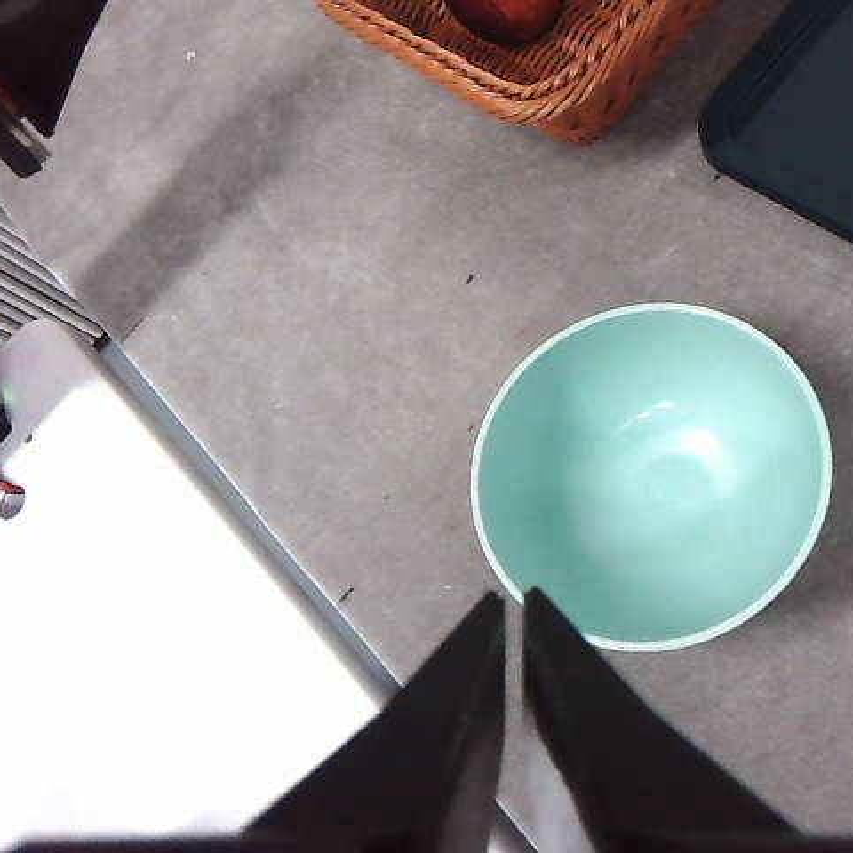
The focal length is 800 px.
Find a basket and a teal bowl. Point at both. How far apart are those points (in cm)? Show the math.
Basket: at (569, 84), depth ≈ 32.3 cm
Teal bowl: at (651, 461), depth ≈ 31.8 cm
Offset across the image ≈ 15.5 cm
Depth offset = 32.3 - 31.8 = 0.5 cm
Total distance = sqrt(offset across the image^2 + depth offset^2) = sqrt(15.5^2 + 0.5^2) = 15.5 cm
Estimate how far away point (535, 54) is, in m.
0.408
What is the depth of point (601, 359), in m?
0.305
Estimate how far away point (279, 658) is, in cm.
35.0
